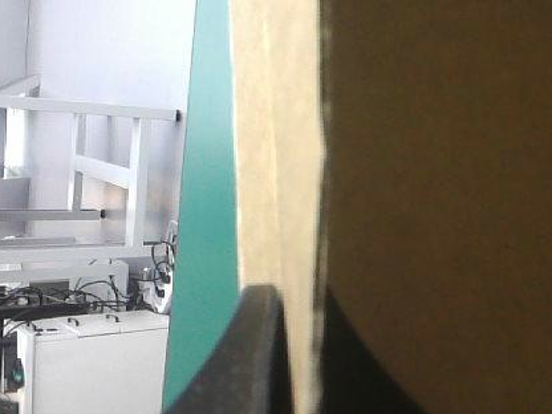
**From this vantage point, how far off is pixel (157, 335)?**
2305 millimetres

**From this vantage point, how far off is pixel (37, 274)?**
2635 millimetres

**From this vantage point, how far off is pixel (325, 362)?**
89 millimetres

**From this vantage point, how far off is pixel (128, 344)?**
2238 millimetres

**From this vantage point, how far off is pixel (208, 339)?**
527 millimetres

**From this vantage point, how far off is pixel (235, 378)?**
86 millimetres

